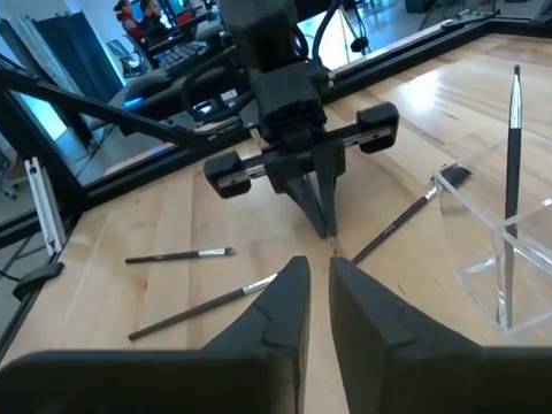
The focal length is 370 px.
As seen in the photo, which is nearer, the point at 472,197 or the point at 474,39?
the point at 472,197

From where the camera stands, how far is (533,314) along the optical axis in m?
0.202

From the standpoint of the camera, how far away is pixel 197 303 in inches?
12.48

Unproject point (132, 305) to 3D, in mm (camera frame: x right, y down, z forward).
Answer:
(-133, 92, 349)

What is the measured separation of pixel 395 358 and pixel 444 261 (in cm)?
21.7

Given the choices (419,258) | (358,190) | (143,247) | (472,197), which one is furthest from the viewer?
(143,247)

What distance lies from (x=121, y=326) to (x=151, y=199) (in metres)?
0.246

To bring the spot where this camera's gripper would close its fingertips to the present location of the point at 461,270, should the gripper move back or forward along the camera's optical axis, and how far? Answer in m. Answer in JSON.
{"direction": "forward", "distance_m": 0.134}

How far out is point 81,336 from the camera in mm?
339

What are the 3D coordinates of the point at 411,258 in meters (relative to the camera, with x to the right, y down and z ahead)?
(0.099, 0.037, 0.269)

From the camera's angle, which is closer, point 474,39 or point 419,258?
point 419,258

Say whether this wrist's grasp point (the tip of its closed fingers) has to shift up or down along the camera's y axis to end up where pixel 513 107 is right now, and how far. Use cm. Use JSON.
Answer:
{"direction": "up", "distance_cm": 7.4}

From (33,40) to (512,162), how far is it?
5303mm

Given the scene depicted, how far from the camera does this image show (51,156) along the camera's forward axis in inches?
22.11

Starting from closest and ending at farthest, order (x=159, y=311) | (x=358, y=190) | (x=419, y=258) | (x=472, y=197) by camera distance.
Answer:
(x=419, y=258) → (x=472, y=197) → (x=159, y=311) → (x=358, y=190)

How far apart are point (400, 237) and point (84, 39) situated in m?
5.439

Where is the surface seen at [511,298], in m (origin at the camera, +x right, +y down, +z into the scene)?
(0.136, 0.053, 0.210)

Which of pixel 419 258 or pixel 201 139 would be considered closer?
pixel 419 258

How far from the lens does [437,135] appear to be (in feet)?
1.296

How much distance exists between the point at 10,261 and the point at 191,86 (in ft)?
1.664

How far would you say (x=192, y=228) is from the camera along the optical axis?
16.74 inches

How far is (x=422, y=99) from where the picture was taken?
18.98 inches

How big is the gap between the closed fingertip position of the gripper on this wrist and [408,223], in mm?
213

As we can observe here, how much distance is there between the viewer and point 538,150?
314 millimetres

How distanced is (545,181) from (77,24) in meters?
5.568

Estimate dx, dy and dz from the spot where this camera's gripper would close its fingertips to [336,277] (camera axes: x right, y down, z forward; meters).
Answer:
(0.003, -0.001, -0.014)

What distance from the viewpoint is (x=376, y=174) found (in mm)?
377
